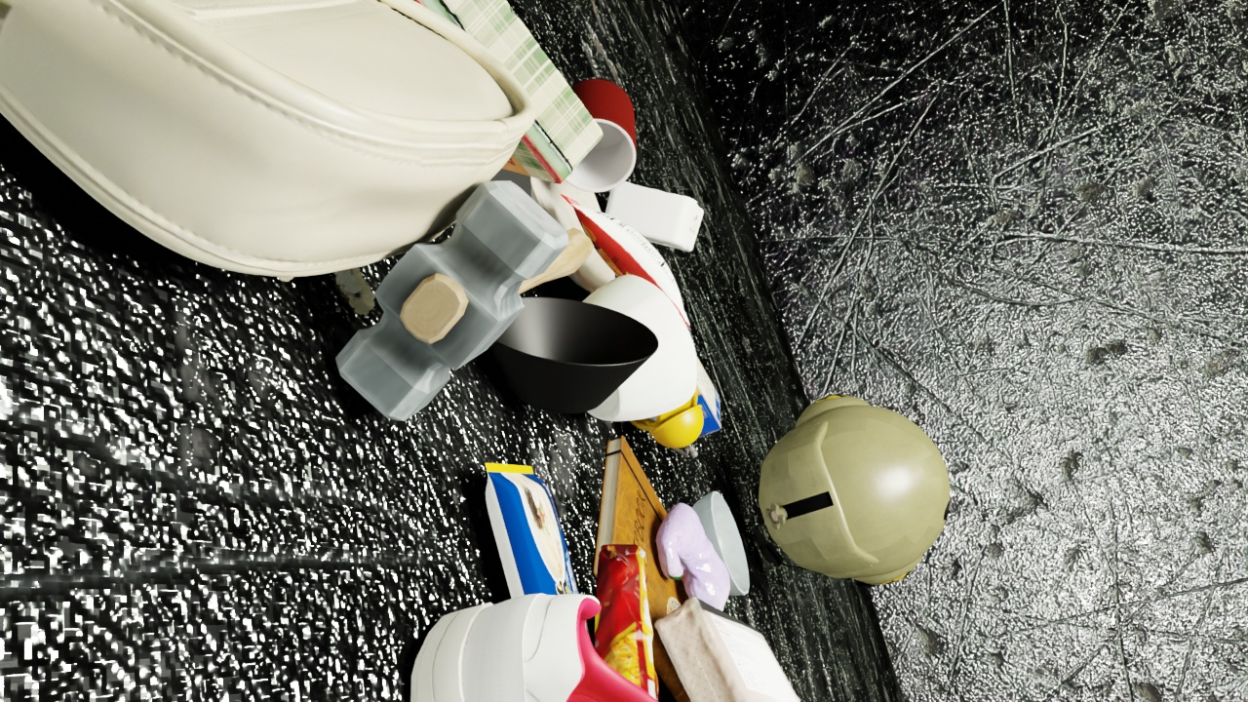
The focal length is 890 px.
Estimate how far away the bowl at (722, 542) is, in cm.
90.8
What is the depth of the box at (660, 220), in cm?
101.6
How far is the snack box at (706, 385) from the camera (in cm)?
95.1
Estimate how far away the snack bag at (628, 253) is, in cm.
75.9
